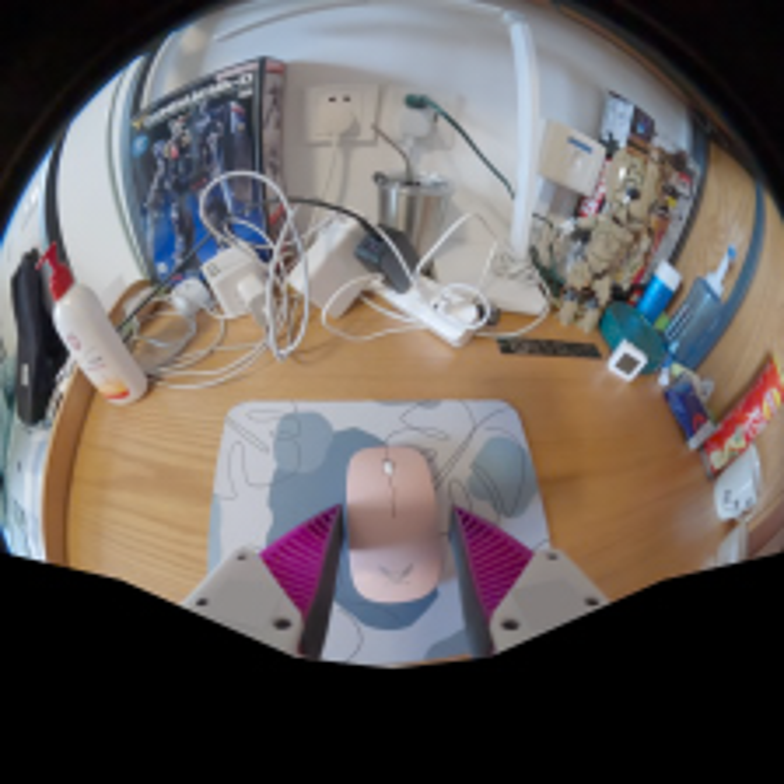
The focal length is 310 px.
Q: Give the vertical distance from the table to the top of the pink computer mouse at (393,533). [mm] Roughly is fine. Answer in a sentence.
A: It reaches 34 millimetres.
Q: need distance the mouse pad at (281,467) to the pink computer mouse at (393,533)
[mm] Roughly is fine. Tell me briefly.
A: Around 105 millimetres, point to point.
